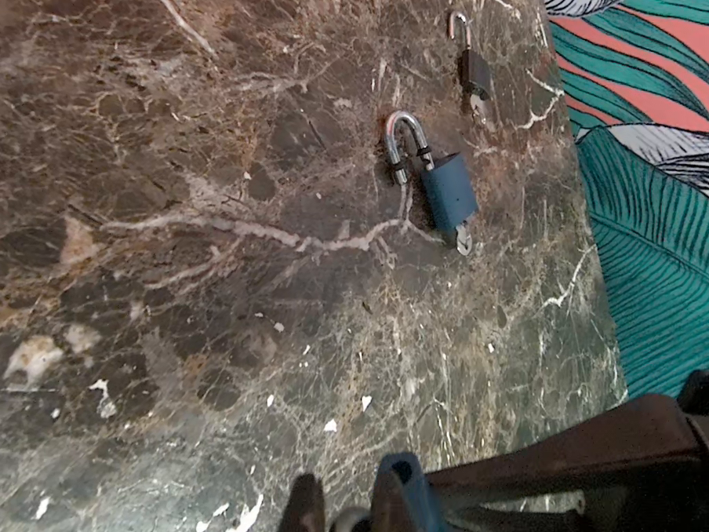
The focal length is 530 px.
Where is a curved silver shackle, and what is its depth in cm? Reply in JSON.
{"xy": [399, 116], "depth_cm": 33.0}
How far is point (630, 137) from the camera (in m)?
0.667
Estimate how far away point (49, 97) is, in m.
0.177
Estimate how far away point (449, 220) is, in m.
0.347
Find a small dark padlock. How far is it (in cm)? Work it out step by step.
Pixel: (472, 64)
Edge pixels: (461, 12), (480, 99)
Span in the image = sqrt((480 - 461)**2 + (99 - 12)**2) = 89 px
True span ~ 7.0 cm
Distance from the camera = focal length * true span / span in the image = 530 * 7.0 / 89 = 41.7 cm
